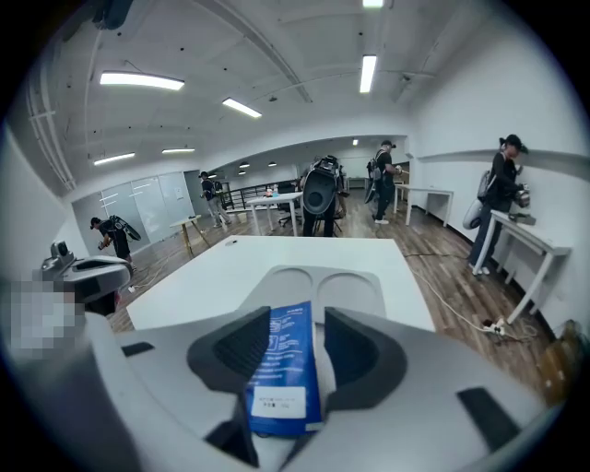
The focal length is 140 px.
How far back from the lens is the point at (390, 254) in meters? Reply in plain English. It's roughly 0.39 meters from the lens.
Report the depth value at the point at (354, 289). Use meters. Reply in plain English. The depth is 0.19 meters.
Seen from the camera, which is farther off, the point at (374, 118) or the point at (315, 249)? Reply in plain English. It's the point at (374, 118).
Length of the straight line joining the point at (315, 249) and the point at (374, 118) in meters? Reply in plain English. 4.56 meters or so.
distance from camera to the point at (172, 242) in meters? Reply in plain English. Around 3.33 meters.
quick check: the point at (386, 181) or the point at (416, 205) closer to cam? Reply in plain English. The point at (386, 181) is closest.
